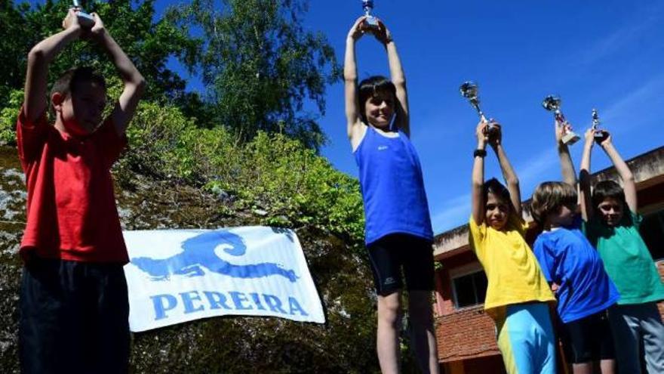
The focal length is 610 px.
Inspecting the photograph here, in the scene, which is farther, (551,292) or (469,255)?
(469,255)

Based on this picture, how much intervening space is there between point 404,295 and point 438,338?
35.2 ft

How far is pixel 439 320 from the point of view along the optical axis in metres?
14.8

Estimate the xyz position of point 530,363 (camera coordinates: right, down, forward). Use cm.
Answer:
(103, 91, 317)

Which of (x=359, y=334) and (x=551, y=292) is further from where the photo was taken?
(x=359, y=334)

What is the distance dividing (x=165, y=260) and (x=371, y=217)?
1.98 meters

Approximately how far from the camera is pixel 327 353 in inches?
160

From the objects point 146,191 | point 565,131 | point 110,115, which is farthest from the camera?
point 146,191

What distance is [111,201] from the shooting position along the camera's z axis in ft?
7.93

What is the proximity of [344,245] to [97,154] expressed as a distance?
9.15 feet

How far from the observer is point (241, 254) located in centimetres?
439

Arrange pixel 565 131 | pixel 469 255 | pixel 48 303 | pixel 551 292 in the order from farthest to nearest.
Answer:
pixel 469 255
pixel 565 131
pixel 551 292
pixel 48 303

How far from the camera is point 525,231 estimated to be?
3.79 meters

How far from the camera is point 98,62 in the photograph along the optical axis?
17266mm

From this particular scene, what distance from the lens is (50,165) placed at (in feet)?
7.63

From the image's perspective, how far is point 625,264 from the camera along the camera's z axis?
12.8 feet

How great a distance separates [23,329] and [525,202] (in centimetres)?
935

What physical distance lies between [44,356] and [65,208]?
1.72 ft

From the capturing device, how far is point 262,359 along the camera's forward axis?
3861 millimetres

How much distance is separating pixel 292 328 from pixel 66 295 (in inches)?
83.4

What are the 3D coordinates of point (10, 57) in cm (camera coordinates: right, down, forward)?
(-1039, -417, 1975)

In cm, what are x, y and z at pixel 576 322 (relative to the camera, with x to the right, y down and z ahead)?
(140, 77, 351)
